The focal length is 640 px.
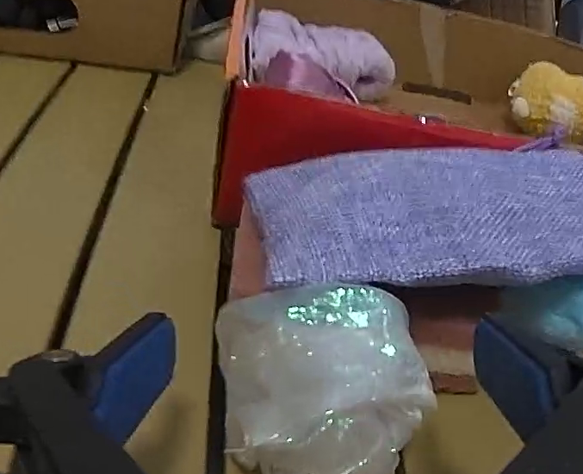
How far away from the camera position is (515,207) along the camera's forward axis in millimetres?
205

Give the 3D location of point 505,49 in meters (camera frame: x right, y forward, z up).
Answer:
(0.170, 0.474, 0.146)

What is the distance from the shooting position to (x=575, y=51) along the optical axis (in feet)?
1.559

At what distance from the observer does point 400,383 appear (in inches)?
6.39

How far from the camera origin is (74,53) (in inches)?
16.43

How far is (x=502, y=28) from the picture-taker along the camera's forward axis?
0.465 meters

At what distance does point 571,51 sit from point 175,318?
40.1 cm

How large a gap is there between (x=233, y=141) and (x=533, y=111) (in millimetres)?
264

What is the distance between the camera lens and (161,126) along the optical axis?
36.9 centimetres

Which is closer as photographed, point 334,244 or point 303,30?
point 334,244

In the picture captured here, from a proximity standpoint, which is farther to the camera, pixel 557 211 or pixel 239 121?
pixel 239 121

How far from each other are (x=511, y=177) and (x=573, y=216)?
0.027 m

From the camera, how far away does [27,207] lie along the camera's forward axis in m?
0.280

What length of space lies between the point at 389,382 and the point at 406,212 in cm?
6.0

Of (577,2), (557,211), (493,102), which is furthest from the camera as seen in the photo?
(577,2)

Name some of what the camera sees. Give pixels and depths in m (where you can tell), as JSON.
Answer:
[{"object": "lilac pouch", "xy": [442, 216], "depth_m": 0.199}, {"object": "clear crinkled bag", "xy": [321, 384]}]

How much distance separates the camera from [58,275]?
0.812 ft

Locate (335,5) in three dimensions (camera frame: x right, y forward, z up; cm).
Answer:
(3.2, 45.2, 17.0)
